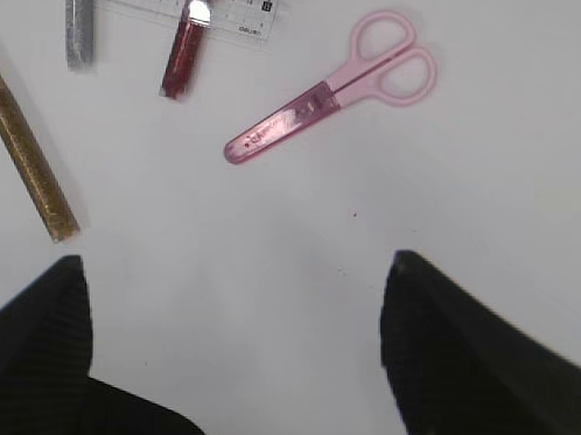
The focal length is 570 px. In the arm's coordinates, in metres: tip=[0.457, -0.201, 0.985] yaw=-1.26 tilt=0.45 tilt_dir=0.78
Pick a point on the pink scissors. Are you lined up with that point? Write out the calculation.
Pink scissors: at (335, 102)
Where the gripper would land: (301, 185)
Error right in the image: about 0.018 m
Error up in the image: about 0.047 m
Image right, in the arm's axes = (cos(yaw), sin(yaw)) = (cos(-1.26), sin(-1.26)) = (0.306, -0.952)
Image up, in the arm's axes = (-sin(yaw), cos(yaw)) = (0.952, 0.306)
Move = error right * image right + error up * image up = 0.018 * (0.306, -0.952) + 0.047 * (0.952, 0.306) = (0.050, -0.003) m
Goal = tip + move = (0.457, -0.201) + (0.050, -0.003) = (0.507, -0.204) m
Distance to move = sqrt(0.050^2 + (-0.003)^2) = 0.050 m
Lined up (within 0.02 m)? 0.050 >= 0.02, so no
